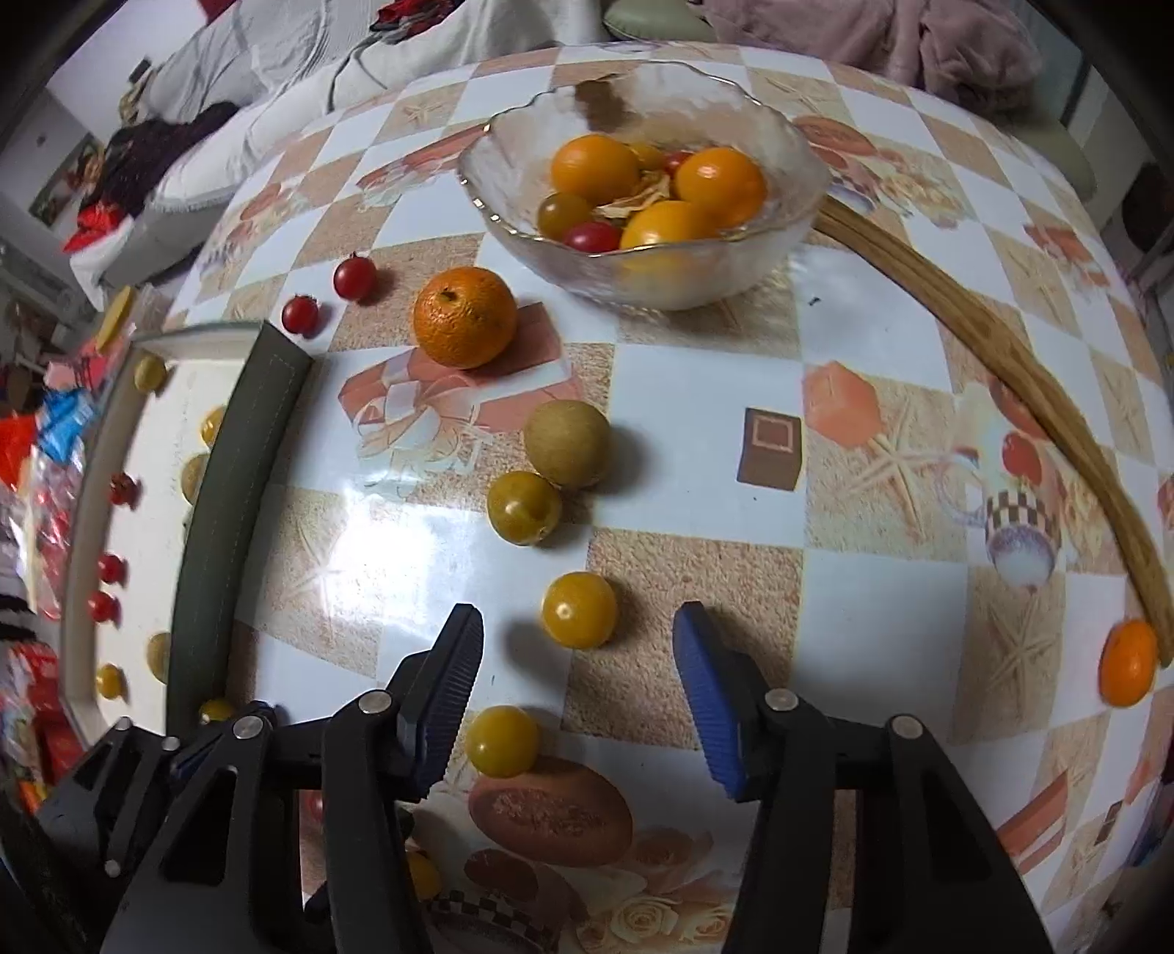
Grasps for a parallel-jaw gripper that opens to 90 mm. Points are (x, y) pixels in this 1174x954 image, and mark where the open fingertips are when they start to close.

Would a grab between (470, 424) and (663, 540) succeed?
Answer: Yes

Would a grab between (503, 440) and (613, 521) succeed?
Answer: Yes

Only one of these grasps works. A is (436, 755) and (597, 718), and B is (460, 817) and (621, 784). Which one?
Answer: A

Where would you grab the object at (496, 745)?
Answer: [[463, 682], [560, 790]]

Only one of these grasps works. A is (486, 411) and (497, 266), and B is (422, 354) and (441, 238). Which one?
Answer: A

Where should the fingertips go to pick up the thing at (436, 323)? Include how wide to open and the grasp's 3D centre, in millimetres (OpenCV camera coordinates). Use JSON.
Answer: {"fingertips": [[409, 380], [542, 290]], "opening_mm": 59, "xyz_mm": [-37, -61, 153]}

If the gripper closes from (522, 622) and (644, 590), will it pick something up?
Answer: Yes

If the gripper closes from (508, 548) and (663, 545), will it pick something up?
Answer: No

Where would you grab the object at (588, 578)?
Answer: [[548, 685], [619, 535]]

